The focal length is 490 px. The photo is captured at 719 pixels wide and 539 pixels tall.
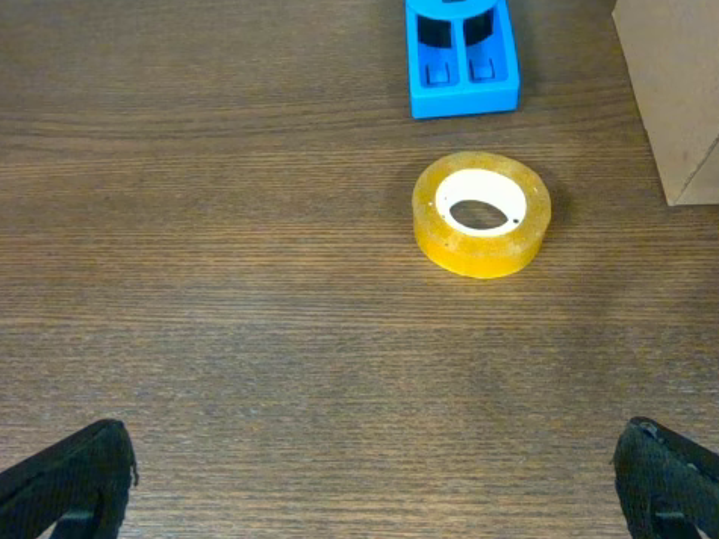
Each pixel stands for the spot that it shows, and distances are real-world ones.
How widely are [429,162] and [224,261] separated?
10.7 centimetres

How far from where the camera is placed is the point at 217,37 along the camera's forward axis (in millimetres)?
308

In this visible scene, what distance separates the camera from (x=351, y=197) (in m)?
0.235

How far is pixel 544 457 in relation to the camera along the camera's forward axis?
0.556 ft

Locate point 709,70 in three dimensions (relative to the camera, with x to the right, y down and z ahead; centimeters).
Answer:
(13.0, -7.4, 17.5)

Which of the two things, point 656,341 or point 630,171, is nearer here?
point 656,341

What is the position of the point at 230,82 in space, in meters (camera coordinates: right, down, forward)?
(-0.074, -0.108, 0.285)

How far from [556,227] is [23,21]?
376 millimetres

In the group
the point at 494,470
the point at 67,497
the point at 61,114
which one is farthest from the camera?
the point at 61,114

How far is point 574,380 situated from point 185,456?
14.9cm

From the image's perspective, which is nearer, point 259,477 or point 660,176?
point 259,477

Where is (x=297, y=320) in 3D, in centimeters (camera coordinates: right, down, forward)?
(-2.6, 2.1, 20.9)

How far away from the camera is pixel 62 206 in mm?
258

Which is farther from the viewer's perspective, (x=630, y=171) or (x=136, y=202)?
(x=136, y=202)

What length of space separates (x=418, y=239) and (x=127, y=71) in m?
0.218

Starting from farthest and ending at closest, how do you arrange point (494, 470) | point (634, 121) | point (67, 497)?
point (634, 121) > point (494, 470) > point (67, 497)

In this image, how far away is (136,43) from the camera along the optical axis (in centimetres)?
31.6

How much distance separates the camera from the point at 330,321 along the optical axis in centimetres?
20.6

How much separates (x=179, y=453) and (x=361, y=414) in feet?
0.232

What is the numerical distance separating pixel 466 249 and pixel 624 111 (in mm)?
121

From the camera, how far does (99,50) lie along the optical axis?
317mm

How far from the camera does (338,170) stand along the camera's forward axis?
24.4 cm

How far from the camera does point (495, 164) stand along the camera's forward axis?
0.209 meters
